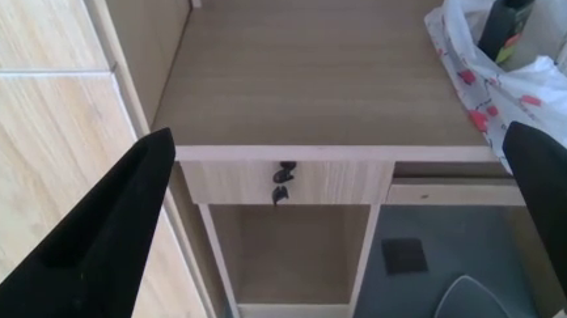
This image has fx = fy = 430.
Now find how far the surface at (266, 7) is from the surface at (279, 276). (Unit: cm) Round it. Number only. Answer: 60
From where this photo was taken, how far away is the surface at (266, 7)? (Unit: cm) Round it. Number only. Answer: 72
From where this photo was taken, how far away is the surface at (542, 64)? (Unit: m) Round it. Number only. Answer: 0.45
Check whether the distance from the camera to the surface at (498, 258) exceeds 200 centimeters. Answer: no
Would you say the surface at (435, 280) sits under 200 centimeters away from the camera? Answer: yes
